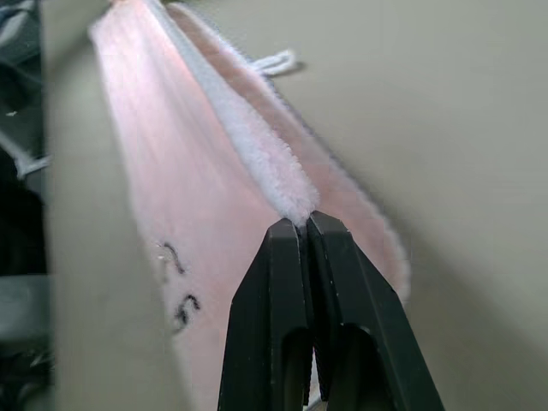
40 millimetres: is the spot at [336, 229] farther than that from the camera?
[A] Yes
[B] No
A
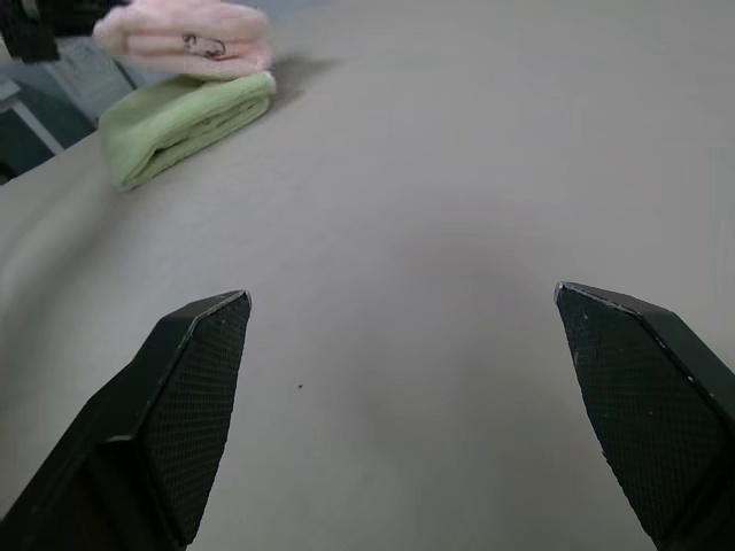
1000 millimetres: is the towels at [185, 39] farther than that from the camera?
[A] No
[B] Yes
A
